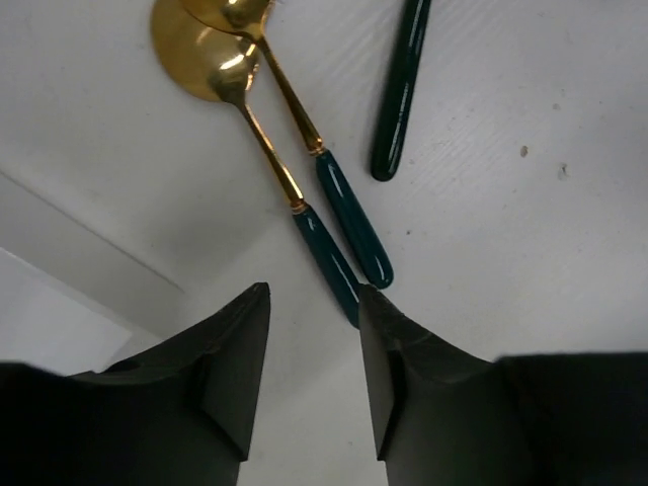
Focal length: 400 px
Which is farther out, the spot at (x=326, y=70) or the spot at (x=128, y=351)?
spot at (x=128, y=351)

Any idea how far the spot at (x=326, y=70) is from the spot at (x=627, y=189), in millimetres? Roughly is fine. Leave out the unit.
179

Tell me: the spot at (x=83, y=358) or the spot at (x=288, y=106), which is nearer the camera?
spot at (x=288, y=106)

How far is the spot at (x=627, y=189) from me, looking through this camera, in millimetres? Roughly is fine. Leave out the unit.
217

what is distance between the spot at (x=128, y=351) and the spot at (x=83, y=358)
In millimetres, please. Roughly is fine. Leave out the unit.
24

Could you estimate how far the spot at (x=562, y=338) is from the camera, in millimetres? Roughly is fine. Leave out the unit.
263

Could you estimate how far the spot at (x=333, y=368) is from the camera, in millimetres? Roughly is fine. Leave out the unit.
246

